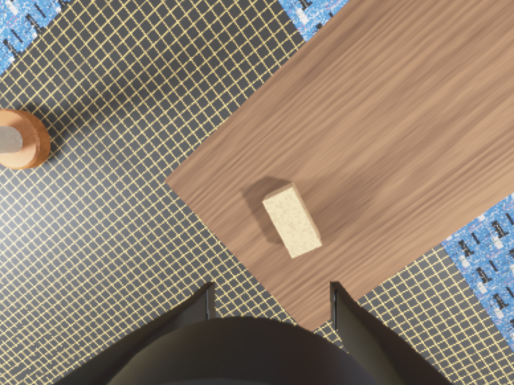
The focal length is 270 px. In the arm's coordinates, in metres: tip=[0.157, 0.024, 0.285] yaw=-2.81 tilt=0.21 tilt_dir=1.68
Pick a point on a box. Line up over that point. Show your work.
Box: pixel (292, 220)
Where the gripper would land: (288, 207)
Gap right in the image ≈ 0.005 m
Gap up in the image ≈ -0.017 m
Image right, in the arm's axes = (cos(yaw), sin(yaw)) = (cos(-2.81), sin(-2.81)) = (-0.946, -0.326)
Image up, in the arm's axes = (-sin(yaw), cos(yaw)) = (0.326, -0.946)
Move = gap right * image right + gap up * image up = 0.005 * (-0.946, -0.326) + (-0.017) * (0.326, -0.946) = (-0.010, 0.014) m
New position = tip + move = (0.157, 0.024) + (-0.010, 0.014) = (0.147, 0.038) m
Distance to move = sqrt((-0.010)^2 + 0.014^2) = 0.017 m
Lined up already (within 0.02 m)? 0.017 < 0.02, so yes
